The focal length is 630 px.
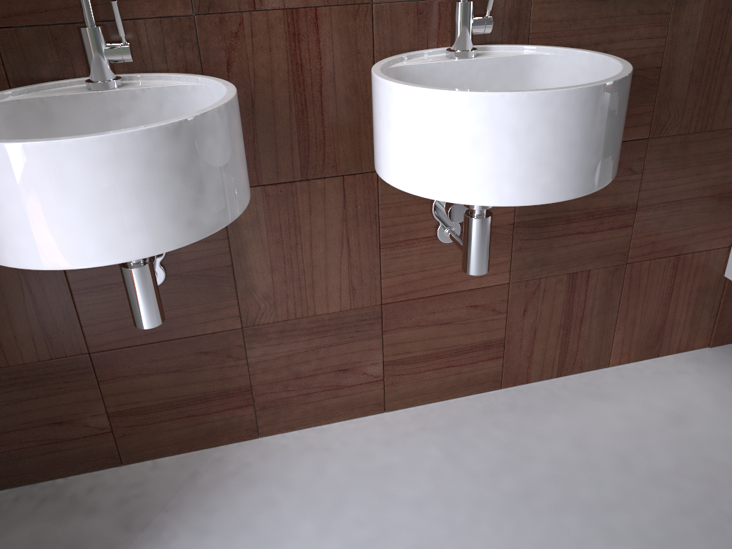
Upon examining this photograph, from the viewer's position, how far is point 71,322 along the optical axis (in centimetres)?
128

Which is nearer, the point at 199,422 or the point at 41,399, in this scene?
the point at 41,399

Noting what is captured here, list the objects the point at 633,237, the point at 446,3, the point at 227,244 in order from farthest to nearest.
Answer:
the point at 633,237 > the point at 227,244 > the point at 446,3

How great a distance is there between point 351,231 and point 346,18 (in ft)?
1.38

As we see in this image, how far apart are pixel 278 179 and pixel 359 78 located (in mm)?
249

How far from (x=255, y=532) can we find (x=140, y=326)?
1.63 ft

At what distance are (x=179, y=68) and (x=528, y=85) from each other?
0.64 metres

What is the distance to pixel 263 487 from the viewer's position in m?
1.39

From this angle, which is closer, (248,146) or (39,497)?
(248,146)

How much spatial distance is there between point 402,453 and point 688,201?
0.92 metres

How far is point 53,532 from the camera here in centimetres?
131

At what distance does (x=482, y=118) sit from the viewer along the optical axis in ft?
2.89

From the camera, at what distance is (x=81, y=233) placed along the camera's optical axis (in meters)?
0.79

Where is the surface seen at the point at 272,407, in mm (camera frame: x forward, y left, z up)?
(1499, 221, -315)

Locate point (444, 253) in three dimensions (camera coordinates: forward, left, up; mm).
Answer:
(1426, -178, 47)

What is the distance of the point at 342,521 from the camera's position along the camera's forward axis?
1.31m

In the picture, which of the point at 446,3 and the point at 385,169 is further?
the point at 446,3

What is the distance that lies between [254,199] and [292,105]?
0.20 m

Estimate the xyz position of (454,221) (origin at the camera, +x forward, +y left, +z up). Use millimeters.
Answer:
(1326, -185, 111)

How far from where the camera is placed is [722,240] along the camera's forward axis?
1.62 metres

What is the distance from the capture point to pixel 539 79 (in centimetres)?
120

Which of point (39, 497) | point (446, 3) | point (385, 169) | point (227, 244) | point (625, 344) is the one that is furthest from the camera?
point (625, 344)

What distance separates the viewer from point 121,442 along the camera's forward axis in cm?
144
